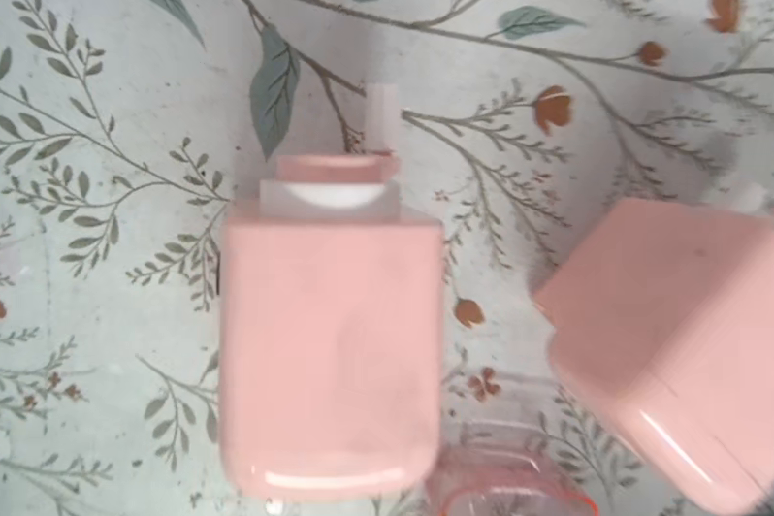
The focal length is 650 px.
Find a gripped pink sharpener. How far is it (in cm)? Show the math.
Position in the image: (329, 397)
Edges: (222, 324), (441, 328)
Size in the image = sqrt((441 - 222)^2 + (328 - 324)^2) = 219 px
True size: about 4.8 cm
Depth = focal length * true size / size in the image = 650 * 4.8 / 219 = 14.2 cm
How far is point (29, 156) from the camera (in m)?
0.20
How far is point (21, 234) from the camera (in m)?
0.20
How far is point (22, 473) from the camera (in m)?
0.21
